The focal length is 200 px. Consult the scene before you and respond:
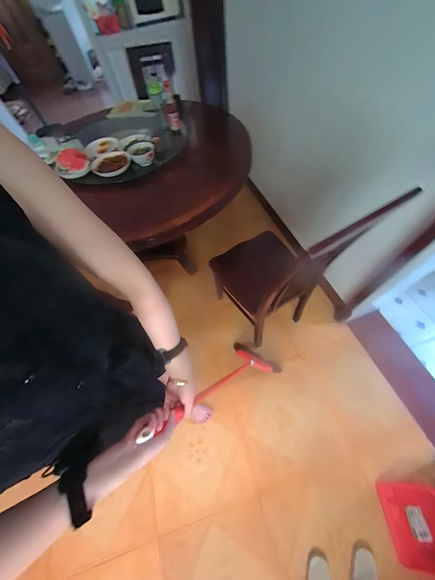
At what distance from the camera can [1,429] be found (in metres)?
0.187

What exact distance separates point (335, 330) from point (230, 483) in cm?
102.3

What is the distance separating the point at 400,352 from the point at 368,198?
955 millimetres

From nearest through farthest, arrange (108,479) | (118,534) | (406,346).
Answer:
(108,479) → (118,534) → (406,346)

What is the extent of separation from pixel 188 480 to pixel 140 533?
262 millimetres

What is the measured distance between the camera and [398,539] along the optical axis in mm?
828

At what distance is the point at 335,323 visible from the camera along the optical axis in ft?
4.311

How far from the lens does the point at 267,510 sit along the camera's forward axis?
93.6cm

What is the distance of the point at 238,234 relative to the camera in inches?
63.20

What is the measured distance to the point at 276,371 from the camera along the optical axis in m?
1.161

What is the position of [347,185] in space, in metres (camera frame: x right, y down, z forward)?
(0.718, -0.576, 1.123)

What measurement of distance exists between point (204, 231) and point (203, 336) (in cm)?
78.8

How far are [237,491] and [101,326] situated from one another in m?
1.183

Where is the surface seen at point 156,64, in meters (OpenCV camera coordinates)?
(-0.391, -1.447, 1.306)

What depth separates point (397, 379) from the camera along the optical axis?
4.143 ft

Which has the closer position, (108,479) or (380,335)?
(108,479)

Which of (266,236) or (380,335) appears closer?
(266,236)

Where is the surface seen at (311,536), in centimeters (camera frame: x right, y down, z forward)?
(40.5, 105.9, 87.3)

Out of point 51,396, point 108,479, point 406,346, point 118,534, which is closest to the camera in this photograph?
point 51,396

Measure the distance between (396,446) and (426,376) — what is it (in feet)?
1.441

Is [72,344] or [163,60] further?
[163,60]

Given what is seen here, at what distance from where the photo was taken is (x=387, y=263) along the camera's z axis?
0.896 m

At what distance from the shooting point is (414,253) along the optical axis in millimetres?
780
